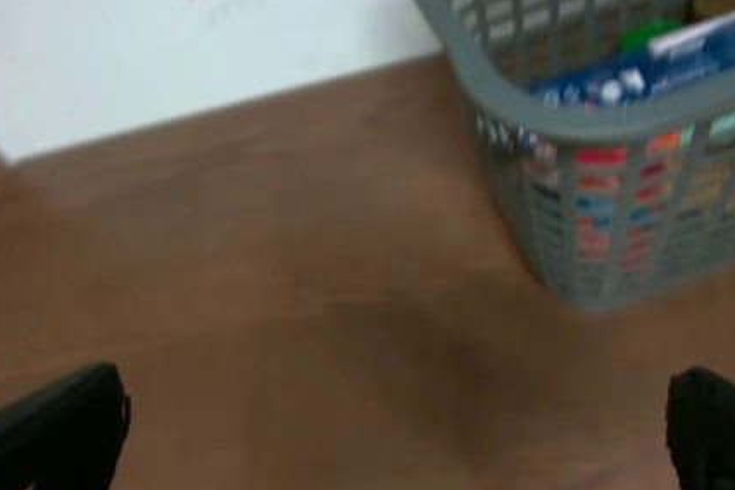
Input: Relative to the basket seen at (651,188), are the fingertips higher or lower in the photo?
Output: Lower.
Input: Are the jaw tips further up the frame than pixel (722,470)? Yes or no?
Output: Yes.
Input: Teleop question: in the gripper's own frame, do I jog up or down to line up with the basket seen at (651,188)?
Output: Down.
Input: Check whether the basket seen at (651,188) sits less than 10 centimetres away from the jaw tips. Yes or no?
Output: No.
